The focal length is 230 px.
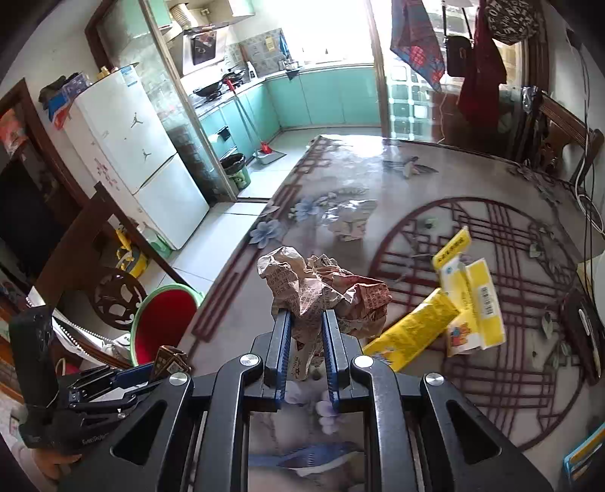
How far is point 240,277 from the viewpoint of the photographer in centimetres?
36.6

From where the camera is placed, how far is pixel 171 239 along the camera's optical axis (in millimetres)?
1591

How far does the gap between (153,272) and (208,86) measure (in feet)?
6.24

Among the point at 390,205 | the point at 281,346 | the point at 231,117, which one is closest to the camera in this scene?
the point at 281,346

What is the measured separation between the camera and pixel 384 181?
1.408 ft

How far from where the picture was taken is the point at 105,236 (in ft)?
5.44

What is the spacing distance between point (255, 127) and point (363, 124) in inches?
46.99

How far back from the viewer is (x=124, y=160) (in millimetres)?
1078

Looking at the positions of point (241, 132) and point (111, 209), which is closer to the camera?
point (111, 209)

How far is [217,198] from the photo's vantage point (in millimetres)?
1934

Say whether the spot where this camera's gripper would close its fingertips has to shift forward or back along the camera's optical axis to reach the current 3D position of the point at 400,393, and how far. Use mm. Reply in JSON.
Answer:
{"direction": "back", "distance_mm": 67}

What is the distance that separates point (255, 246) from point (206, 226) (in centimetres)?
155.5

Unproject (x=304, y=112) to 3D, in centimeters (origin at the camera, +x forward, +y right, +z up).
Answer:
(236.7, 1.4, 166.7)

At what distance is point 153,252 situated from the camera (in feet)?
1.92

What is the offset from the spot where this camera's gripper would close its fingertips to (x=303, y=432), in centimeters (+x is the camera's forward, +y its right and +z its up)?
(7.8, 0.0, -16.1)

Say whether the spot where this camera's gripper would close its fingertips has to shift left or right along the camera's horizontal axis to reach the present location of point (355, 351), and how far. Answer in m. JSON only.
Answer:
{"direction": "right", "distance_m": 0.020}

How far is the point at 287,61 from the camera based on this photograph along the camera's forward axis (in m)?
2.18

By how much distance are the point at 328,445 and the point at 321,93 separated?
2743mm

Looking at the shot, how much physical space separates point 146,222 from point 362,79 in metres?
2.38

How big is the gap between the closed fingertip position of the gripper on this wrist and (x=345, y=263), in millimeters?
216

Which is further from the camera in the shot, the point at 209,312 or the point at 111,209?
the point at 111,209

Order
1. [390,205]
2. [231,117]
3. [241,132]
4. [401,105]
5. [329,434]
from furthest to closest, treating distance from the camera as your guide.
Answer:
[241,132], [231,117], [401,105], [390,205], [329,434]

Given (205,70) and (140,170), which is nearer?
(140,170)

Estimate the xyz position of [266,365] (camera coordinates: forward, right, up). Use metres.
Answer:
(0.077, -0.013, -0.040)

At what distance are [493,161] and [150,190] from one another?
1.81 m

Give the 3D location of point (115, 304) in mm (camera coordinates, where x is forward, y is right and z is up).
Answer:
(484, -520, -134)

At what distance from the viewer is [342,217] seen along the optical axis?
324mm
